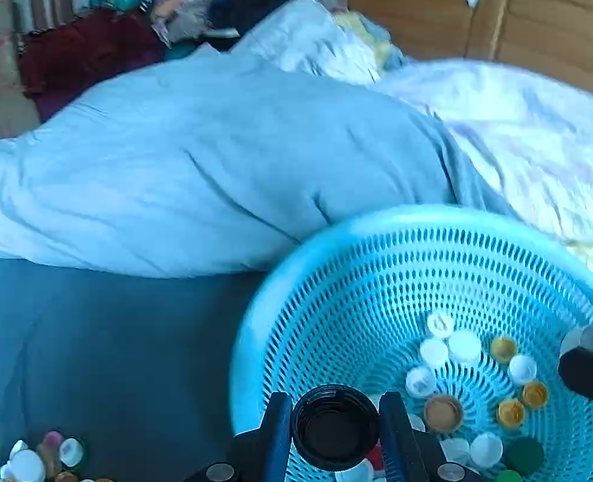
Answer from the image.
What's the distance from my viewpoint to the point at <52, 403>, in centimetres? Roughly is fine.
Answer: 33 centimetres
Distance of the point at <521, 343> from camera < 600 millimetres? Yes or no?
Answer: Yes
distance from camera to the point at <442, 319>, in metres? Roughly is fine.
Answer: 0.36 metres
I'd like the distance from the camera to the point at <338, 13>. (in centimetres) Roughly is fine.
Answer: 113 centimetres
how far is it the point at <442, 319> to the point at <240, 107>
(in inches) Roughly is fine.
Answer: 23 inches
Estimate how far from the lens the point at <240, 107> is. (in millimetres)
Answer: 727 millimetres
